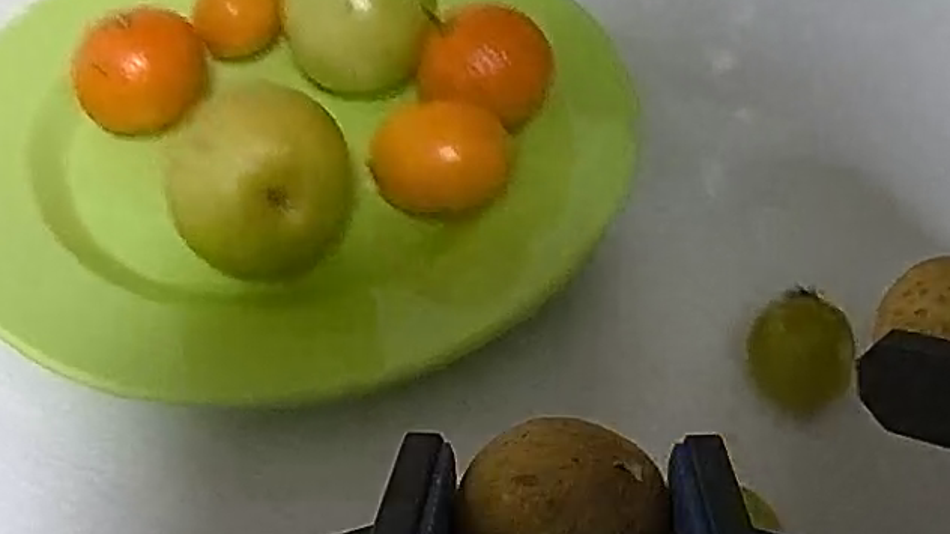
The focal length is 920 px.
Suppose the small green fruit at [801, 349] gets flicked horizontally so it leaves the picture as soon as possible. Does it go left or right?
Options: right | left
=> right
Suppose a hand passes sideways just in front of the lens, blocking the small green fruit at [801, 349] later than the brown fruit at [561, 518]. From which side, left or right, did it enter?
Options: left | right
=> left
If the two objects were slid sideways until they lined up along the camera's line of sight, which would block the other from view, the brown fruit at [561, 518] or the small green fruit at [801, 349]?
Options: the small green fruit | the brown fruit
=> the brown fruit
